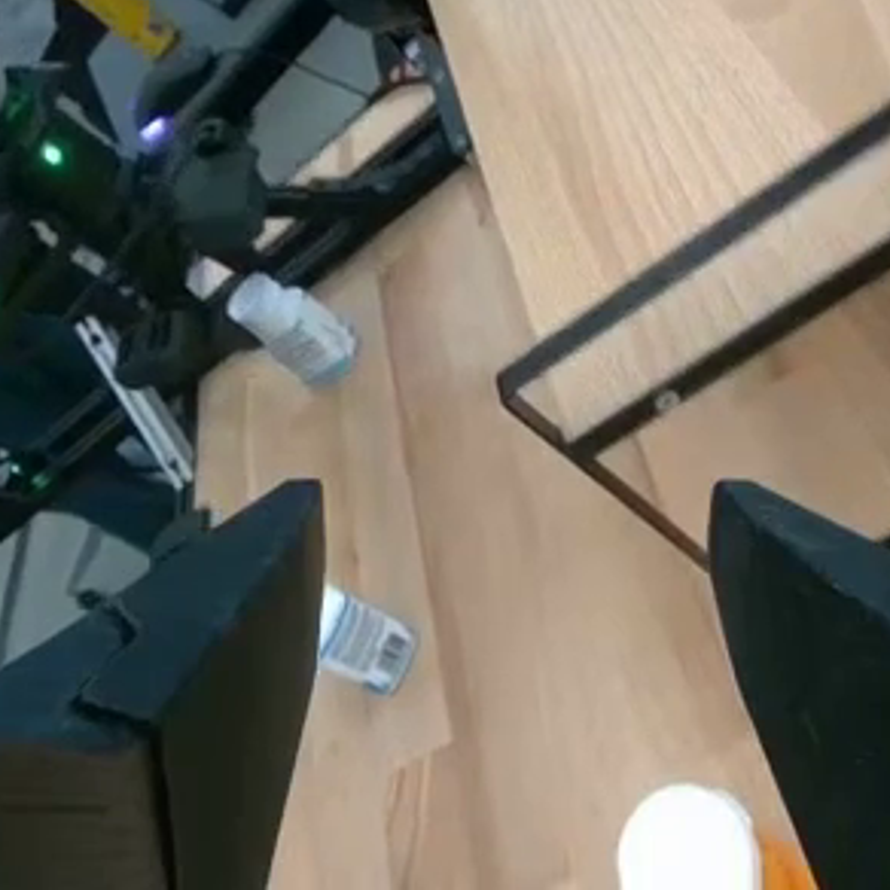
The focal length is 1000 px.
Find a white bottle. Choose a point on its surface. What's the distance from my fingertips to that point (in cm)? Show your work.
Where the fingertips would meet: pixel (530, 517), depth ~ 10.9 cm
White bottle: pixel (291, 321), depth ~ 66.7 cm
Forward = object depth - fingertip depth = 66.7 - 10.9 = 55.8 cm
Right of the fingertips ~ -10.6 cm
Down from the fingertips ~ -3.7 cm
Straight-line distance = sqrt(forward**2 + right**2 + down**2) = sqrt(55.8**2 + (-10.6)**2 + (-3.7)**2) = 56.9 cm
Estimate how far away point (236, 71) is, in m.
1.035
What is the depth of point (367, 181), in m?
0.754
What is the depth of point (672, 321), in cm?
28.2
